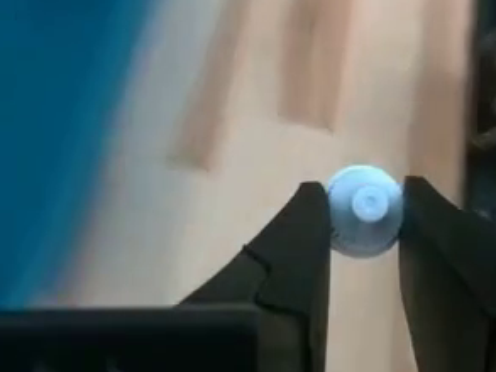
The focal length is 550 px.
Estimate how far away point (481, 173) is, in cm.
22.2
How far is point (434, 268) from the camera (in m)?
0.08
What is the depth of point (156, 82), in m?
0.21
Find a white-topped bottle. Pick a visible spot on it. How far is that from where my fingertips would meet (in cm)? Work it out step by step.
Where the fingertips would meet: pixel (370, 209), depth ≈ 11.0 cm
White-topped bottle: pixel (361, 186), depth ≈ 10.6 cm
Ahead = object depth − fingertip depth = 10.6 − 11.0 = -0.4 cm
Right of the fingertips ≈ -0.2 cm
Down from the fingertips ≈ -0.5 cm
Straight-line distance = √(ahead² + right² + down²) = √((-0.4)² + (-0.2)² + (-0.5)²) = 0.7 cm
